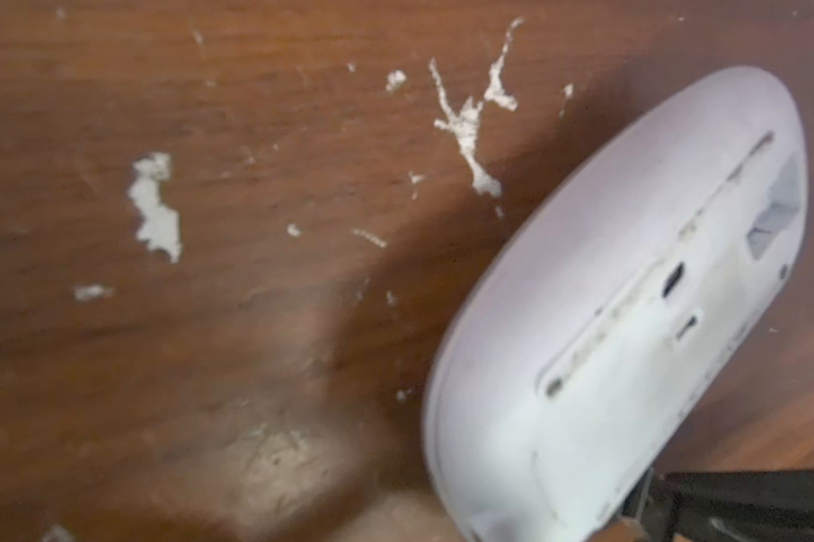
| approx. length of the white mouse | 10.4 centimeters |
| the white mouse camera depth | 10.5 centimeters |
